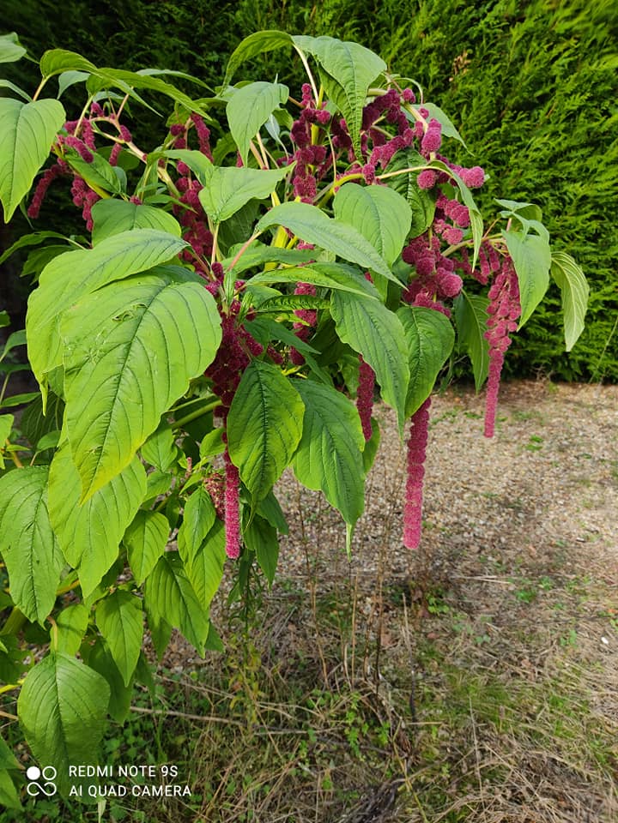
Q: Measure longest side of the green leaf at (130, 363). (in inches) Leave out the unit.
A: 6.5
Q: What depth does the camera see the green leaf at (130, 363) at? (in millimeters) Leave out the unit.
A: 446
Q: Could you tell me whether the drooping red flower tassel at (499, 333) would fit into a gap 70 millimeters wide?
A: yes
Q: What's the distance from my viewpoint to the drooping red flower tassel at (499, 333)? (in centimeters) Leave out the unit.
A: 83.3
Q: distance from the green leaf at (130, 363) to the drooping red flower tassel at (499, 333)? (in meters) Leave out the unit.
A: 0.536
